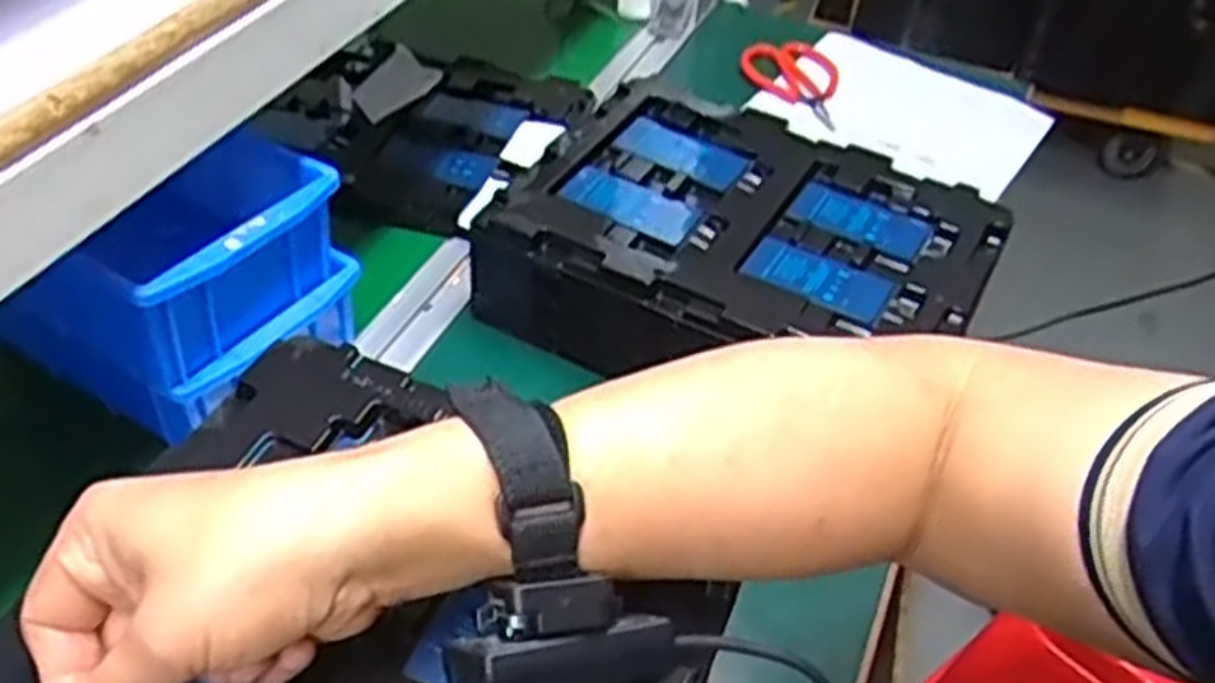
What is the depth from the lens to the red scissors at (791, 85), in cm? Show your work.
Opposite edges: (744, 50), (834, 127)
Physical size parallel to the image plane ≈ 10.3 cm
Size in the image = √((834 - 744)² + (127 - 50)²) = 118 px
Focal length ≈ 1030 px
Depth = focal length · physical size / size in the image = 1030 · 10.3 / 118 = 89.9 cm
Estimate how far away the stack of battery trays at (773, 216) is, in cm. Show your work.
Opposite edges: (526, 181), (963, 333)
Physical size parallel to the image plane ≈ 29.7 cm
Size in the image = √((963 - 526)² + (333 - 181)²) = 463 px
Depth = focal length · physical size / size in the image = 1030 · 29.7 / 463 = 66.1 cm
